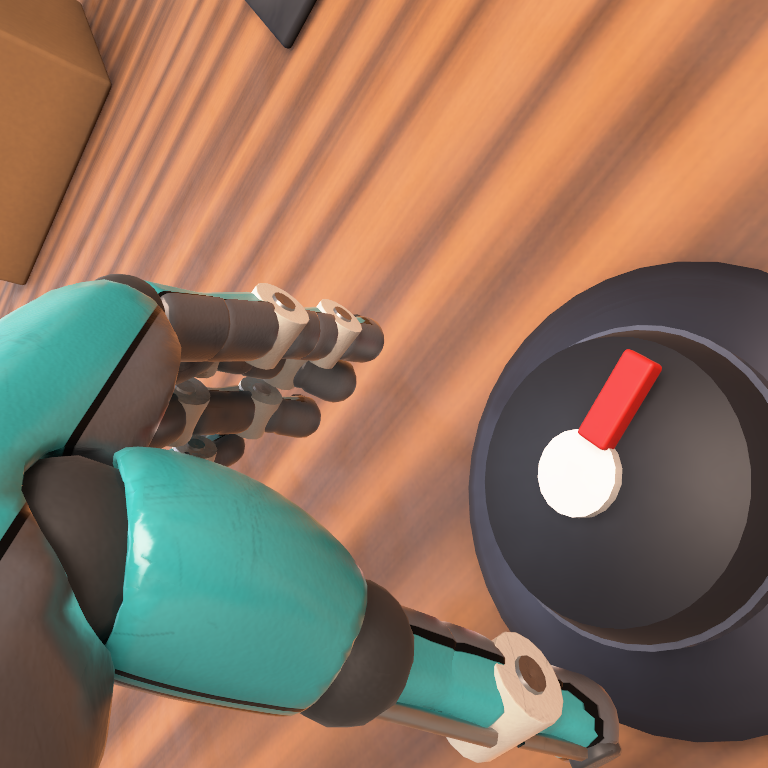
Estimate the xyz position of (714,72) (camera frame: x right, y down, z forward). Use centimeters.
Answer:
(9.2, -8.7, 19.2)

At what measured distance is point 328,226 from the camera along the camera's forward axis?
319 mm

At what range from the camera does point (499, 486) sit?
17.9 centimetres

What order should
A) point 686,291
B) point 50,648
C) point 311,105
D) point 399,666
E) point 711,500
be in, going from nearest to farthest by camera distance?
1. point 50,648
2. point 399,666
3. point 711,500
4. point 686,291
5. point 311,105

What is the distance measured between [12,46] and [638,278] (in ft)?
1.878

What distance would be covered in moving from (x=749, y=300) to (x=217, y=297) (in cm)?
13.0

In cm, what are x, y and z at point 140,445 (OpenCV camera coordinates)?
(-2.4, 0.6, 6.8)

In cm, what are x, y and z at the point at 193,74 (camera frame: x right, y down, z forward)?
(-13.1, -21.3, 47.3)

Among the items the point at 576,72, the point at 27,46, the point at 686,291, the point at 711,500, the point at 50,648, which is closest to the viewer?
the point at 50,648

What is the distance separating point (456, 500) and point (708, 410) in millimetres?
104

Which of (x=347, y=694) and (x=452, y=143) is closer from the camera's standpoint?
(x=347, y=694)

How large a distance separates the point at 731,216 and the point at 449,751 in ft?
0.584

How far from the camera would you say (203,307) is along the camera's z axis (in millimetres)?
95

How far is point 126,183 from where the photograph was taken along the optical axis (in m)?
0.534

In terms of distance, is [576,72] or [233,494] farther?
[576,72]

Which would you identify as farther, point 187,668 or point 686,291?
point 686,291

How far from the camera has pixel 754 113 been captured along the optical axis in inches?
7.15

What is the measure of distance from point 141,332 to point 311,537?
0.101 feet

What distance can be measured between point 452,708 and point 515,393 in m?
0.118

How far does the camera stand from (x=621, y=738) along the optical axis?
17.8cm

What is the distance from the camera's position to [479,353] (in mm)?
237

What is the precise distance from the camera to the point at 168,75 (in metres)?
0.509

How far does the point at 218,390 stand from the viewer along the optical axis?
0.130m
